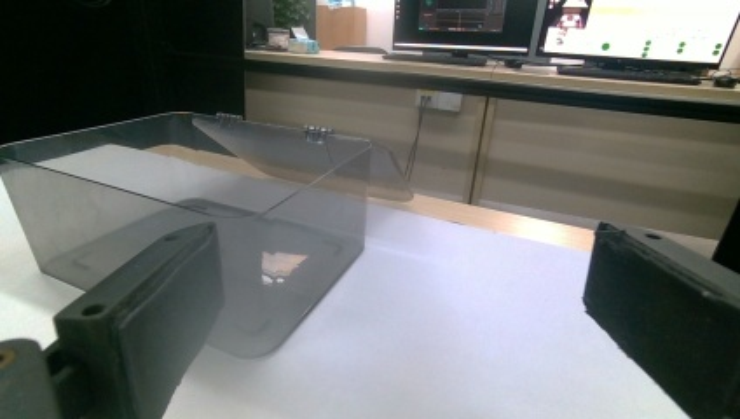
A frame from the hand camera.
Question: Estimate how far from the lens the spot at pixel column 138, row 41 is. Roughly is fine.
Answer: 132 centimetres

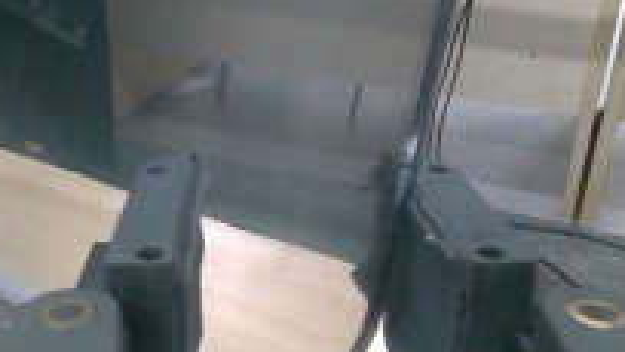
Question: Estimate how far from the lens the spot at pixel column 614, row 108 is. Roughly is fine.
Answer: 126 centimetres

